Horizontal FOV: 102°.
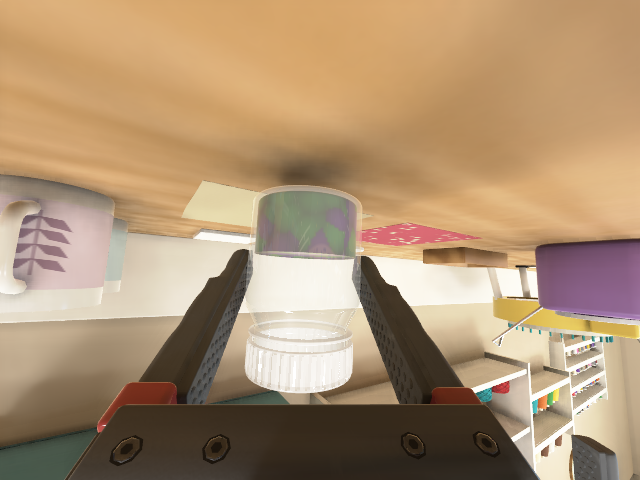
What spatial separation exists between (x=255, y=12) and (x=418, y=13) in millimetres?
38

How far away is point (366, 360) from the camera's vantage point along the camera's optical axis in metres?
0.77

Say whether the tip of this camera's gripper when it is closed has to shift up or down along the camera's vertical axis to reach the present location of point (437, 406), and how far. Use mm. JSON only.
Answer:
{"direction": "down", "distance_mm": 22}

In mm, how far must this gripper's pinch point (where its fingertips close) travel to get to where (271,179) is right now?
60

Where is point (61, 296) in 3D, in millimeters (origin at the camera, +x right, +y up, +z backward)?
(-193, -42, -195)

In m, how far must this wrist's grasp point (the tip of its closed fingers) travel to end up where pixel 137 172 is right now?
0.12

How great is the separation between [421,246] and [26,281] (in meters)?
0.51

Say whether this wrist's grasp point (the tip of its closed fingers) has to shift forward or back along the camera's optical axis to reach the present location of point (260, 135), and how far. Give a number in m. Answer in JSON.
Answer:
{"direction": "back", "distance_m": 0.050}

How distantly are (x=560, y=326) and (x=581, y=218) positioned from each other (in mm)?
583

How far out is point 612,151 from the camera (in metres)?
0.12

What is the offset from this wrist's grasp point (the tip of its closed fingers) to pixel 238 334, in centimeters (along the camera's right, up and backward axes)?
(-17.3, -19.7, -41.9)

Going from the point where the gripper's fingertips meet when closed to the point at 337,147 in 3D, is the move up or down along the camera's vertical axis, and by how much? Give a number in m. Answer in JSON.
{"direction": "up", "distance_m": 0.060}

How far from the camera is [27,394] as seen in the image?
0.41 m

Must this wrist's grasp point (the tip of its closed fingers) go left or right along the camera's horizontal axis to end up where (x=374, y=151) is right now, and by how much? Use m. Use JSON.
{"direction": "right", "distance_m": 0.037}

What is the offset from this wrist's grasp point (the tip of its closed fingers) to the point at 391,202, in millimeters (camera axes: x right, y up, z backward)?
(69, 47, -47)

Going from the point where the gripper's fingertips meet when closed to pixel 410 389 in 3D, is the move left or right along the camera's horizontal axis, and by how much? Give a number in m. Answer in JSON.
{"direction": "right", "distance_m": 0.039}

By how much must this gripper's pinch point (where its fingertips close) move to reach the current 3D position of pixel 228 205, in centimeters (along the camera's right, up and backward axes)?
(-7.6, 4.8, -7.8)

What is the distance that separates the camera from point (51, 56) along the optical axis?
0.08 m

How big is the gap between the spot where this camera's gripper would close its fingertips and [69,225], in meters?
0.19

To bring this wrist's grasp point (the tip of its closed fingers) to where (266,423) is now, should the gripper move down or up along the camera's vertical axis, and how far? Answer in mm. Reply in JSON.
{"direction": "down", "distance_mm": 21}
